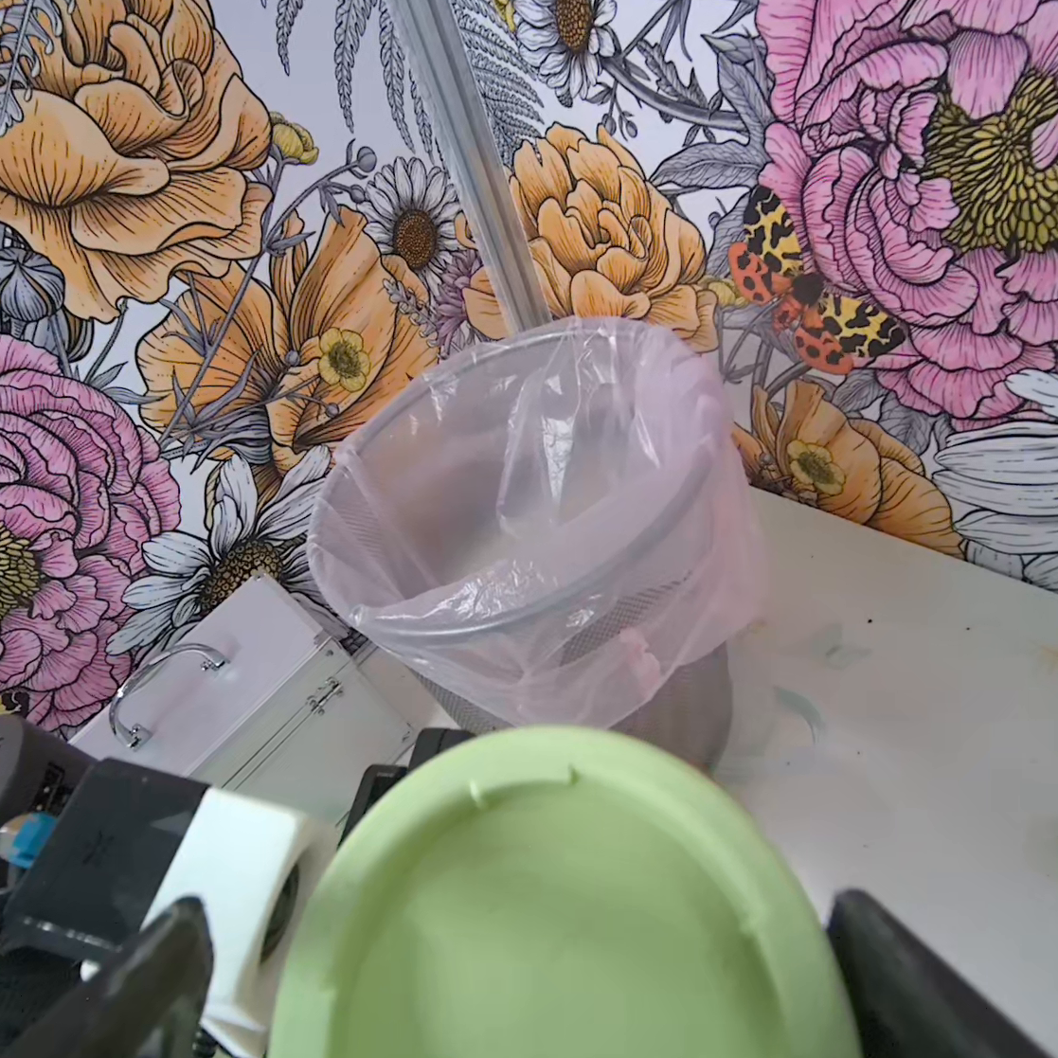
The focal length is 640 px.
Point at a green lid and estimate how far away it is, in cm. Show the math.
Pixel: (562, 931)
Endpoints: (305, 913), (815, 913)
Size in pixels = 815 - 305 = 510 px
Real size ≈ 7.5 cm
Depth = focal length * real size / size in pixels = 640 * 7.5 / 510 = 9.4 cm
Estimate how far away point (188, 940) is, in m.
0.084
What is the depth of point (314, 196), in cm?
59.7
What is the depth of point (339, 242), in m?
0.624
